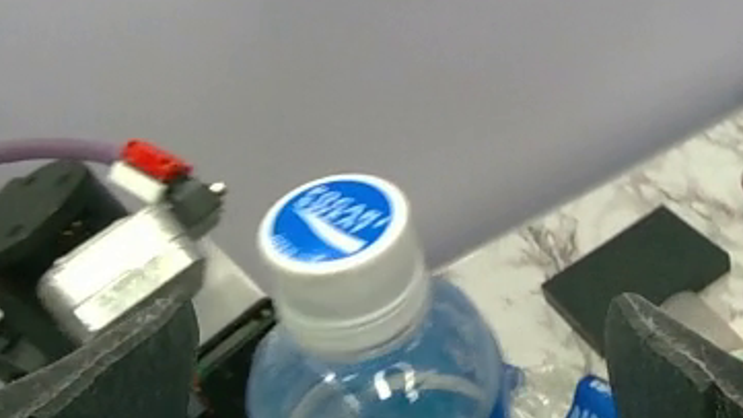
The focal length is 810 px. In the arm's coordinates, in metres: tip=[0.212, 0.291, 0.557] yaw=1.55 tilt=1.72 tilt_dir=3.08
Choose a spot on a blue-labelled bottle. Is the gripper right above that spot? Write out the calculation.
Blue-labelled bottle: at (375, 396)
Where the gripper would land: (407, 328)
Offset right in the image ≈ -0.010 m
Offset up in the image ≈ -0.004 m
Image right, in the arm's axes = (cos(yaw), sin(yaw)) = (cos(1.55), sin(1.55)) = (0.021, 1.000)
Image up, in the arm's axes = (-sin(yaw), cos(yaw)) = (-1.000, 0.021)
Move = offset right · image right + offset up · image up = -0.010 · (0.021, 1.000) + (-0.004) · (-1.000, 0.021) = (0.004, -0.010) m
Goal = tip + move = (0.212, 0.291) + (0.004, -0.010) = (0.216, 0.281) m
Distance to move = √(0.004² + (-0.010)²) = 0.011 m
Lined up (within 0.02 m)? 0.011 < 0.02, so yes
